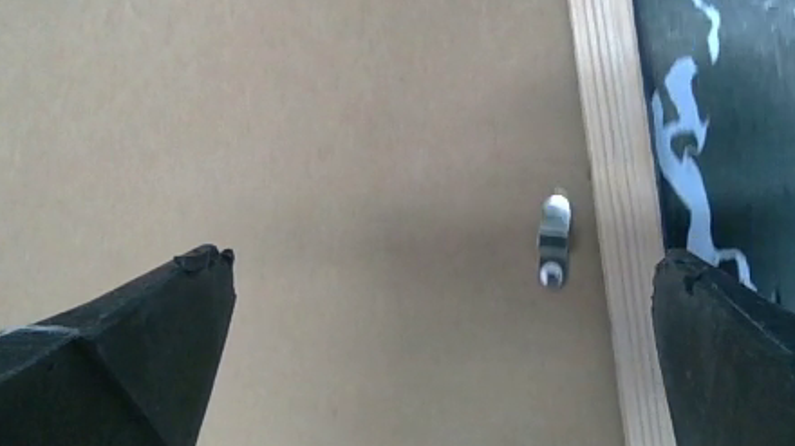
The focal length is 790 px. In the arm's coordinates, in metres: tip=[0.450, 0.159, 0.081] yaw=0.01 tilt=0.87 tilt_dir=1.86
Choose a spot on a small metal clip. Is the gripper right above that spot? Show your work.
Small metal clip: at (557, 206)
Spot straight below the gripper: (517, 228)
Gap right in the picture ≈ 0.011 m
Gap up in the picture ≈ 0.006 m
Picture right, in the arm's axes = (cos(yaw), sin(yaw)) = (cos(0.01), sin(0.01)) = (1.000, 0.010)
Picture up, in the arm's axes = (-sin(yaw), cos(yaw)) = (-0.010, 1.000)
Move = gap right * picture right + gap up * picture up = 0.011 * (1.000, 0.010) + 0.006 * (-0.010, 1.000) = (0.011, 0.006) m
Goal = tip + move = (0.450, 0.159) + (0.011, 0.006) = (0.461, 0.165) m
Length of the move = sqrt(0.011^2 + 0.006^2) = 0.013 m
Lined up (within 0.02 m)? 0.013 < 0.02, so yes
